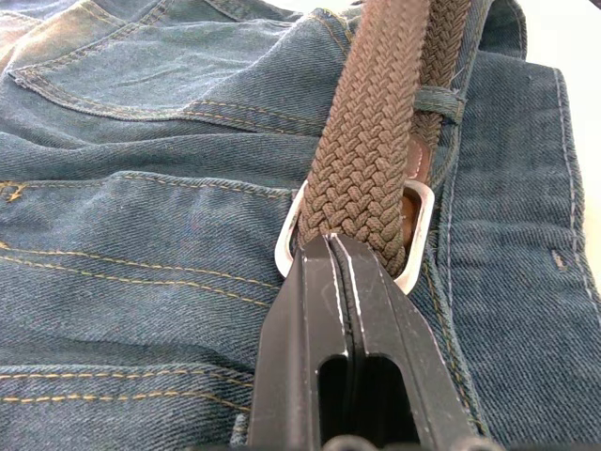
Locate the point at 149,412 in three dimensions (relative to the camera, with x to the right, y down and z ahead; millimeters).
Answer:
(-34, 42, 83)

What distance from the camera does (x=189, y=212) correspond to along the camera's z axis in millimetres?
123

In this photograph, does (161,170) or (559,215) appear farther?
(161,170)

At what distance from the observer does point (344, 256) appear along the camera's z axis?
3.06 inches

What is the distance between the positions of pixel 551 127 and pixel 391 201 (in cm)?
8.6

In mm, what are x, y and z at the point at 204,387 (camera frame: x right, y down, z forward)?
(-22, 37, 85)

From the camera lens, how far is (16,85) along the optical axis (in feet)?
0.664

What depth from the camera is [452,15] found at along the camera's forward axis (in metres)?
0.146

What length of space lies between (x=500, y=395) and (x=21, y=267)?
137mm

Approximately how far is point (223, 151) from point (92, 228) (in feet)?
0.176

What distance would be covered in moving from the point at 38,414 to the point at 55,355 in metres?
0.015

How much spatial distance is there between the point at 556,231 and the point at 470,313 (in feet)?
0.131

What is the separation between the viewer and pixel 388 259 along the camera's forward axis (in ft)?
0.289

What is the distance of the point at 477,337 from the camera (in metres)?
0.094

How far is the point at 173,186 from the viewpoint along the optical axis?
0.130 m

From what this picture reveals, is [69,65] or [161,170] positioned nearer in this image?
[161,170]

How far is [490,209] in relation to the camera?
11.7 cm

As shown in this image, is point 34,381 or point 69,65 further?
point 69,65

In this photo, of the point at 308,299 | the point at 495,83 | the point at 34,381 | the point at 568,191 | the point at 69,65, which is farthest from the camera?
the point at 69,65

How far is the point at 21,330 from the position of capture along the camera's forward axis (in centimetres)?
10.1

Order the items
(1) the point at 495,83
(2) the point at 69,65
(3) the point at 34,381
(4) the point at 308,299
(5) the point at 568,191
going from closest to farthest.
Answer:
(4) the point at 308,299
(3) the point at 34,381
(5) the point at 568,191
(1) the point at 495,83
(2) the point at 69,65

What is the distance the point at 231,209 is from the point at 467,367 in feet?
0.267

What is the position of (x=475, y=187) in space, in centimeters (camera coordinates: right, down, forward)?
(6.0, -1.3, 12.5)
